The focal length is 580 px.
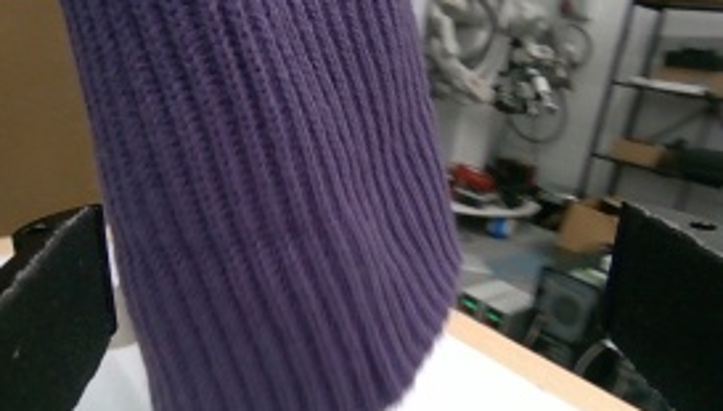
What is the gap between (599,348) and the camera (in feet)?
5.22

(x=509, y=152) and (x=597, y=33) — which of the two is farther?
(x=509, y=152)

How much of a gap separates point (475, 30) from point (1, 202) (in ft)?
7.44

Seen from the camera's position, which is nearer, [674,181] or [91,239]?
[91,239]

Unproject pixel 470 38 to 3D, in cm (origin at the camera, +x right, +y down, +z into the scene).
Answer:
(53.1, -83.3, 295.0)

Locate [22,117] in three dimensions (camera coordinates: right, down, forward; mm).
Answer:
(-1062, -275, 1693)

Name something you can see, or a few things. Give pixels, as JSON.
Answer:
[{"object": "hat", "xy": [266, 157]}]

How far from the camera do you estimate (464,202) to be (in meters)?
2.99

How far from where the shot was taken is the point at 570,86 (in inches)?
132.05

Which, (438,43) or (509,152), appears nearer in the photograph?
(438,43)

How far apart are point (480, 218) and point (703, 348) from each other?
3.11 m

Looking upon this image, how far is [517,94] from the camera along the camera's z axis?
9.845 feet

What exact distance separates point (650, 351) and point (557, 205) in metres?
3.30

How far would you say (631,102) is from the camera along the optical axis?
10.591 ft

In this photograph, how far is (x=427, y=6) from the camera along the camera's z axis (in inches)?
107.13

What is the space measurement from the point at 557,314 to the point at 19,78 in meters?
1.71

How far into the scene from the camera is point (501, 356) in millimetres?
540

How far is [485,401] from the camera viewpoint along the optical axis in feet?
1.43
